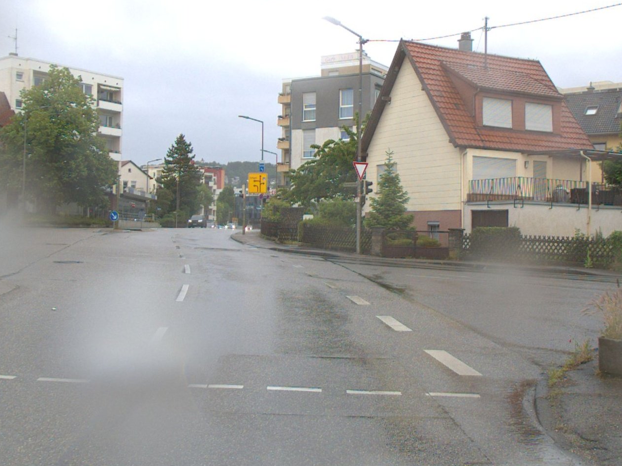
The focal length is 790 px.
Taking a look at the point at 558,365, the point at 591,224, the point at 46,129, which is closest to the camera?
the point at 558,365

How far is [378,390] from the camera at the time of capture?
7146 millimetres

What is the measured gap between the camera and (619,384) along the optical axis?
6.98 m

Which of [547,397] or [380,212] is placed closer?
[547,397]

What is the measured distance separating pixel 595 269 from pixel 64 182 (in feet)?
197

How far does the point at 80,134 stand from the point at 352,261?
54.2m

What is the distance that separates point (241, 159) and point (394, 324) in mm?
51710

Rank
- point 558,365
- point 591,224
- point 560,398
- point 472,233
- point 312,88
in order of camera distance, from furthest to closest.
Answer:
point 312,88 > point 591,224 > point 472,233 > point 558,365 > point 560,398

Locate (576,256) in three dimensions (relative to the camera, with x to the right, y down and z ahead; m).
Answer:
(8.97, 0.75, 26.78)

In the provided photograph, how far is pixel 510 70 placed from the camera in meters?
37.8

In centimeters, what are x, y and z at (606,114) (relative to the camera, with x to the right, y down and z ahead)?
(2060, -787, 5521)

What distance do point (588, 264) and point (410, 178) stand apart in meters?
11.6

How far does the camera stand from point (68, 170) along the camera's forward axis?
235 ft

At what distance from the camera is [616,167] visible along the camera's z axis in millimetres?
41034

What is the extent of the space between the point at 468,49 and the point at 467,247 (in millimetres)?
12598

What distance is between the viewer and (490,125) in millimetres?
34037

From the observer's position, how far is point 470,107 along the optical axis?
33987 mm

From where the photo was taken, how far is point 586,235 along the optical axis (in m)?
31.7

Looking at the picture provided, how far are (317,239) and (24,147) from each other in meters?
43.8

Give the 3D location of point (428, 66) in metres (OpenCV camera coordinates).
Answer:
(5.23, -7.08, 35.11)

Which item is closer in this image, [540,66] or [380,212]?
[380,212]

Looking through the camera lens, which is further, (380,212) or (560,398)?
(380,212)

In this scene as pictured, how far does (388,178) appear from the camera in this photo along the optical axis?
32.4 metres
